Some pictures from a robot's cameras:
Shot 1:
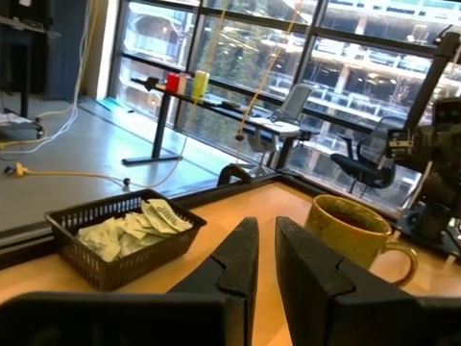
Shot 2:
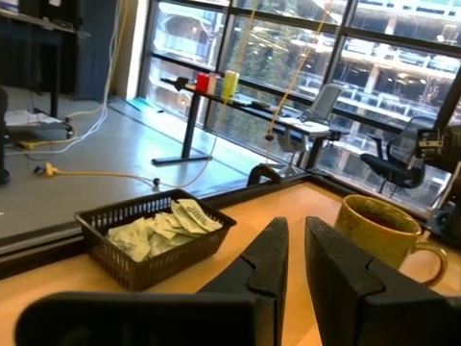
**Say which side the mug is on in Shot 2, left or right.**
right

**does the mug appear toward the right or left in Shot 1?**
right

